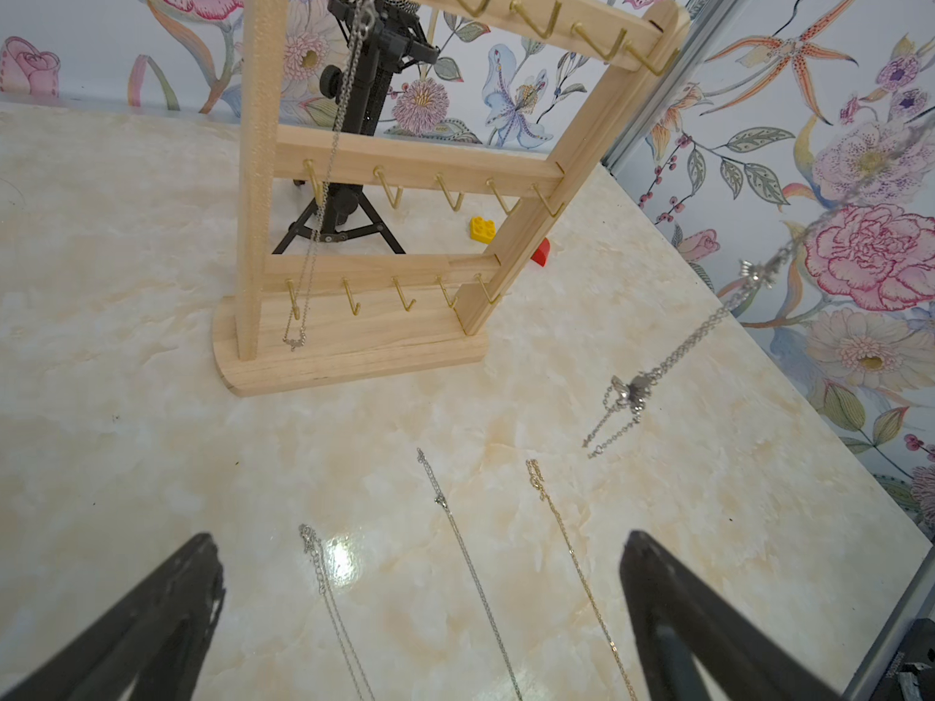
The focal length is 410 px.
the pale wooden jewelry display stand at (349, 361) fingertip range ... 26.2 centimetres
